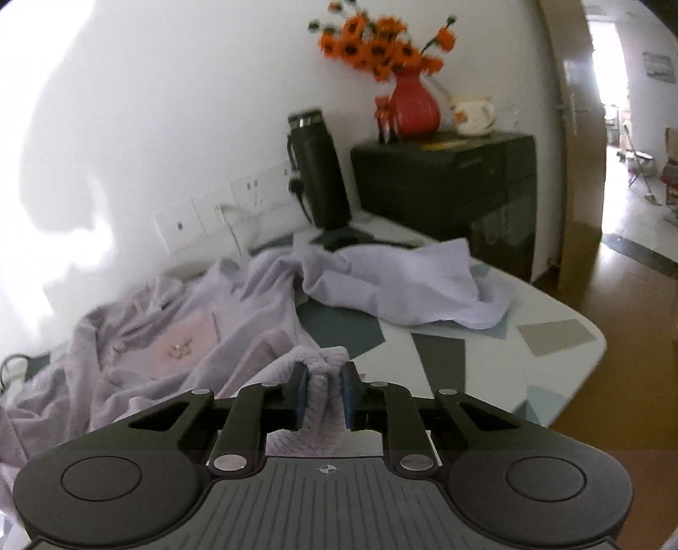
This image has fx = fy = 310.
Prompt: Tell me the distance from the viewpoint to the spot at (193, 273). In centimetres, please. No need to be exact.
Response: Roughly 63 cm.

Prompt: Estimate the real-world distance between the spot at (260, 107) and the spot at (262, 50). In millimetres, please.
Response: Around 129 mm, point to point.

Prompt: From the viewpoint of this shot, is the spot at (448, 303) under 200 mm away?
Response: No.

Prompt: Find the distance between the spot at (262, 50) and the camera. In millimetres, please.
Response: Around 496 mm.

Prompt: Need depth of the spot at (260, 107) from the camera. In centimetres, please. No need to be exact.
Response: 56 cm.

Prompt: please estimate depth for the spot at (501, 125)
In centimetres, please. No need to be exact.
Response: I'd estimate 55 cm.

